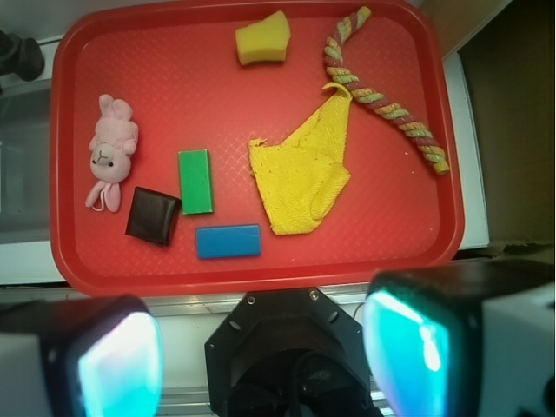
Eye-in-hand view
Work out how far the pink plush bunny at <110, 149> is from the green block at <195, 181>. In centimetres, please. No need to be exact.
9 cm
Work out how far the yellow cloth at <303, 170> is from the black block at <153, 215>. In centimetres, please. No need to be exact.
16 cm
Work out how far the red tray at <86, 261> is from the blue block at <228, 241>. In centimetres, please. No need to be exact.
15 cm
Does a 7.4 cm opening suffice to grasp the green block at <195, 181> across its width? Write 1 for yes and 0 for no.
1
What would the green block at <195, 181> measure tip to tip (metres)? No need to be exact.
0.06 m
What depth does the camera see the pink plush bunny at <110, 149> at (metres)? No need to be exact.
0.28 m
